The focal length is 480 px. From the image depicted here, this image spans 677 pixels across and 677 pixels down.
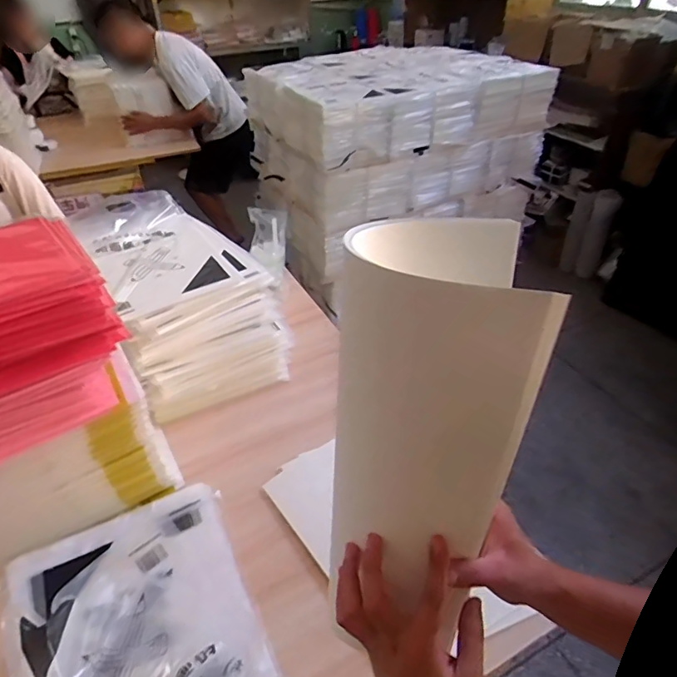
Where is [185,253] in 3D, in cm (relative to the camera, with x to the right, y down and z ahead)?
(-34.6, -19.2, 108.2)

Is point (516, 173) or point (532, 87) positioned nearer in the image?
point (532, 87)

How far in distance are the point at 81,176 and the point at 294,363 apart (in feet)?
5.72

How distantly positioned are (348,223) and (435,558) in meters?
1.68

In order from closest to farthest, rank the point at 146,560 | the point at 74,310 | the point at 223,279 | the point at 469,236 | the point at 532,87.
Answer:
the point at 469,236 → the point at 74,310 → the point at 146,560 → the point at 223,279 → the point at 532,87

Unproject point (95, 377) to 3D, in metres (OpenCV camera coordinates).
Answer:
(-0.342, 0.054, 0.674)

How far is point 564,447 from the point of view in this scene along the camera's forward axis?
1.82 metres

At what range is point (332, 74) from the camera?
2.03m

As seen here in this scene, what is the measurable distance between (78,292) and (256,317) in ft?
1.55

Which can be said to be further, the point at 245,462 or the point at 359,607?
the point at 245,462

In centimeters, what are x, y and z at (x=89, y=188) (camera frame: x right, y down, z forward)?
(-116.8, -70.4, 225.2)

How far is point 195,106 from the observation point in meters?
2.41

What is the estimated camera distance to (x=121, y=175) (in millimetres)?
2299

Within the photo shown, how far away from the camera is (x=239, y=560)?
0.77 metres

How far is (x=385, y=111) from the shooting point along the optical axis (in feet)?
5.94

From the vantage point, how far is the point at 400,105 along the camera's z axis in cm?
181.0

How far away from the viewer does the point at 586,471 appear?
1.77 meters

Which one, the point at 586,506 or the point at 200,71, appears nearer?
the point at 586,506

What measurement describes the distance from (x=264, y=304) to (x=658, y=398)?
1645 mm

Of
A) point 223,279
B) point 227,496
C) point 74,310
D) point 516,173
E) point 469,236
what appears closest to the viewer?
point 469,236

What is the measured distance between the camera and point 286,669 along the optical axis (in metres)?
0.66

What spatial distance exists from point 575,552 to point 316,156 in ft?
5.33

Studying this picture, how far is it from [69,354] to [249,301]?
0.45m
